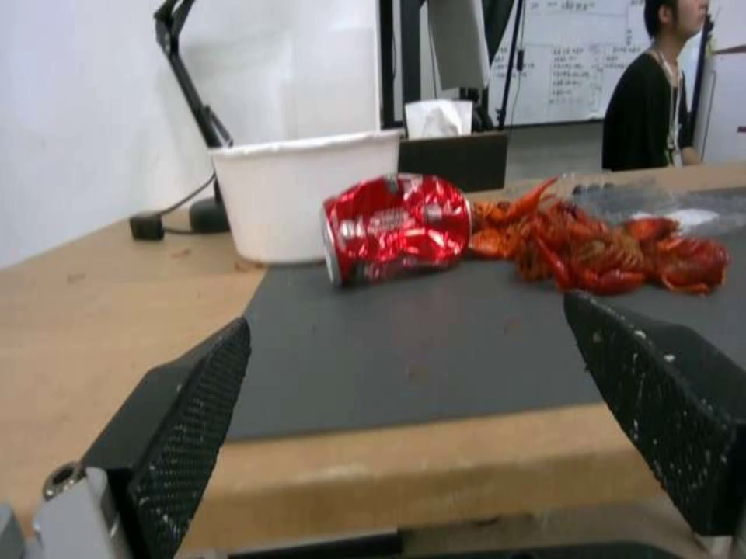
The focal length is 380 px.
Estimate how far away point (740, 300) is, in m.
0.249
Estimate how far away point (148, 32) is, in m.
0.680
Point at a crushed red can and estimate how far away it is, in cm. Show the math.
Position in the image: (392, 226)
Endpoints: (324, 239), (470, 211)
Span in the image = √((470 - 324)² + (239 - 211)²) = 149 px
Physical span ≈ 13.3 cm
Distance from the camera = focal length · physical span / span in the image = 380 · 13.3 / 149 = 33.9 cm
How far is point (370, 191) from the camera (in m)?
0.316
